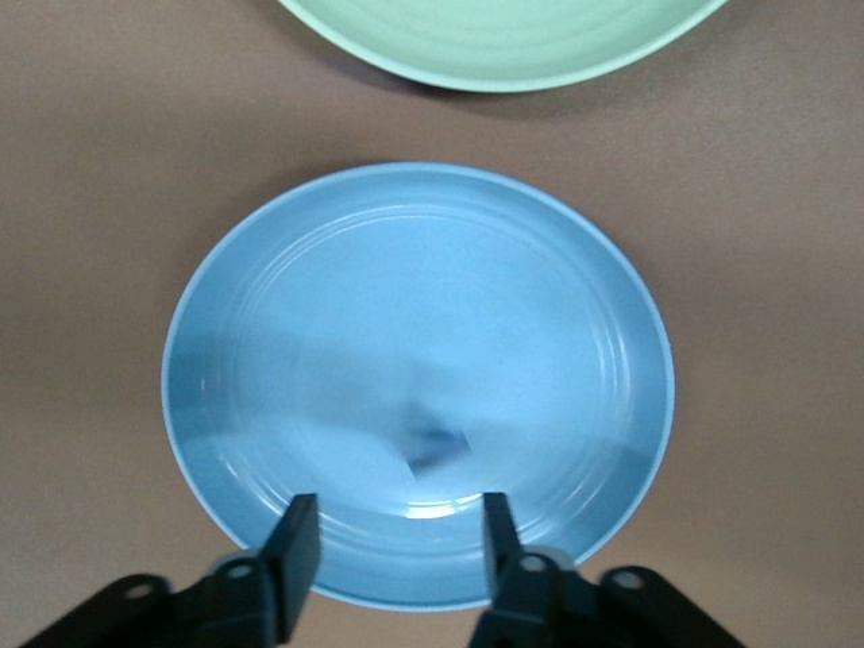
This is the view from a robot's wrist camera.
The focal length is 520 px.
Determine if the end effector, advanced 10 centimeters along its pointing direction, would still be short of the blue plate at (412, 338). no
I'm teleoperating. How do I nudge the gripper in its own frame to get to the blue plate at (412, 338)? right by 0.2 centimeters; up by 4.9 centimeters; forward by 5.6 centimeters
